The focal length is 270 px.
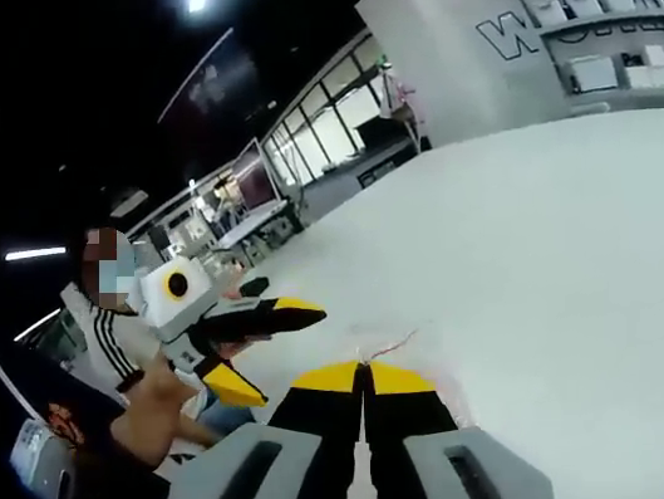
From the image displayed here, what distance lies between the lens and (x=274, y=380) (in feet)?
0.97

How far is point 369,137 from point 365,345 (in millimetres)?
3855

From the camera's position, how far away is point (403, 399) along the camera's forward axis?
76mm

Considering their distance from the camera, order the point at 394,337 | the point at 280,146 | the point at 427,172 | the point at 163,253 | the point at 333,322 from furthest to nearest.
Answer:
the point at 280,146
the point at 163,253
the point at 427,172
the point at 333,322
the point at 394,337

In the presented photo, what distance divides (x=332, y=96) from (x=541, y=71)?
3481mm

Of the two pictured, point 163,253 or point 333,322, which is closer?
point 333,322

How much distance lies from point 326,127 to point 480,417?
508.8 cm

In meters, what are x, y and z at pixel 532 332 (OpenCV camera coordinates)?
(0.166, 0.072, 0.167)

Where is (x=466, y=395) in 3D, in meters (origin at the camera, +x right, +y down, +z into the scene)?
(0.099, 0.113, 0.161)

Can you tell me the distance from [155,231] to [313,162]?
11.363 feet

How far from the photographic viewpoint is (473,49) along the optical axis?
1.69m

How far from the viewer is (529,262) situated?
9.34 inches

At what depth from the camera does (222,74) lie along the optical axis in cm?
69.8

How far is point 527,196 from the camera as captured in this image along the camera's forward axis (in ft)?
1.15

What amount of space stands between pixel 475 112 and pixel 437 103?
0.43 metres

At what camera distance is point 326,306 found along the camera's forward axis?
404mm

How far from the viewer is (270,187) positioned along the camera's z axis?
871 millimetres

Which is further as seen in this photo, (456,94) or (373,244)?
(456,94)

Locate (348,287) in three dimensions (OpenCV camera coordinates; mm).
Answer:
(26, 60, 420)

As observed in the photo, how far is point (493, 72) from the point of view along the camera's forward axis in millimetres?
1702

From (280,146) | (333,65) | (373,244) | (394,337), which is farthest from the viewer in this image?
(280,146)

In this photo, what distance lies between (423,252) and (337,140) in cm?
466.4
